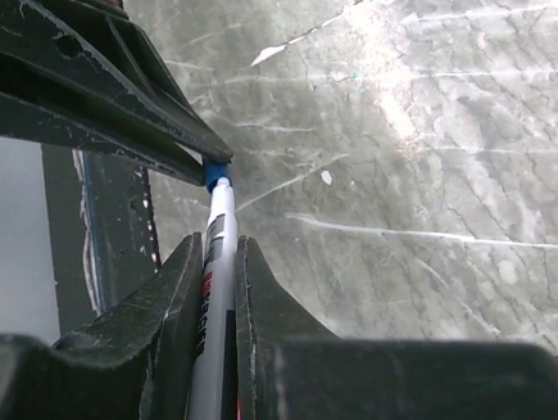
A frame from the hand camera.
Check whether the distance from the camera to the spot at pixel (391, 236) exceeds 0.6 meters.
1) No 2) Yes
1)
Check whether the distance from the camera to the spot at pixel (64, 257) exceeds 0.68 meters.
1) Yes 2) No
2)
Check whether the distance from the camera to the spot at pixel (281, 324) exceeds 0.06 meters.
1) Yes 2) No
1)
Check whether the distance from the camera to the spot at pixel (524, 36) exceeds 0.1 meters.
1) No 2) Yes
2)
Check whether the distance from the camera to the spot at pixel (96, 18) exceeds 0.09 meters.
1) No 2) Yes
2)
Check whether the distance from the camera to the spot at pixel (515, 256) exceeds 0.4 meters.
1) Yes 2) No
2)
